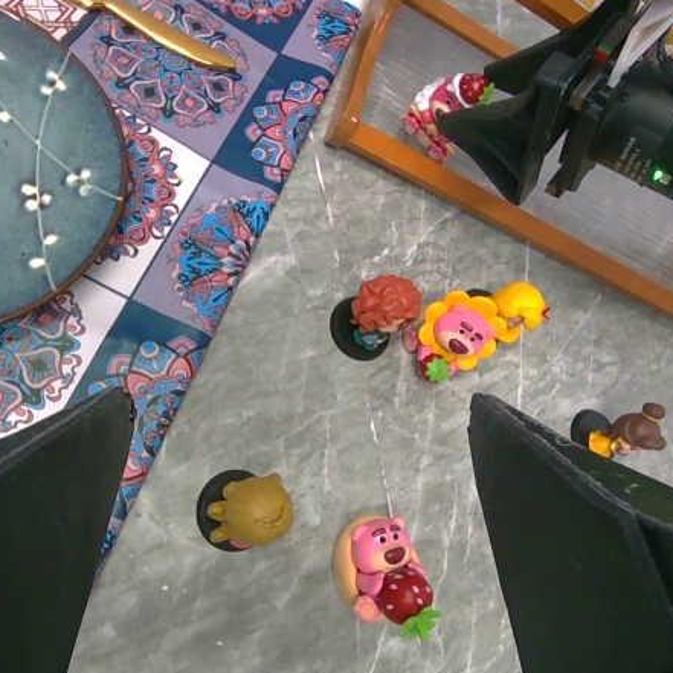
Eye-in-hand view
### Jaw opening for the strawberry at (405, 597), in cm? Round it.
4 cm wide.

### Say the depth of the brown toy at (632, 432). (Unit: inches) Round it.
17 in or so.

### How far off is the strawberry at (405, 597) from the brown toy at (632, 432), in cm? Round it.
Somewhere around 22 cm.

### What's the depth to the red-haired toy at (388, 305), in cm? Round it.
Somewhere near 37 cm.

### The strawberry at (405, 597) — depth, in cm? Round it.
I'd estimate 33 cm.

